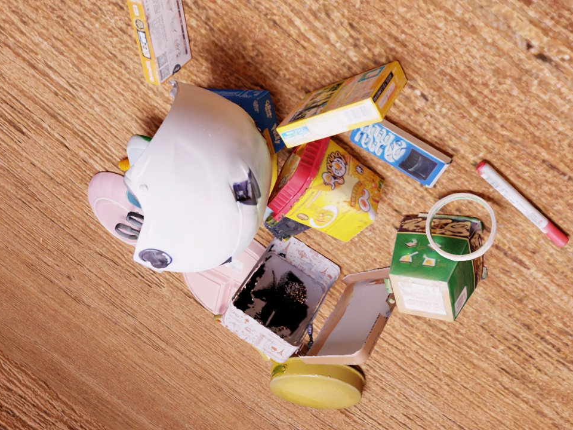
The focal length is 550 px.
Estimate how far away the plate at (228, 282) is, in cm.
104.0
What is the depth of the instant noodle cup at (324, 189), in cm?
73.5
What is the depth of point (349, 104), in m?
0.624
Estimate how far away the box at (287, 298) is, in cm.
86.4
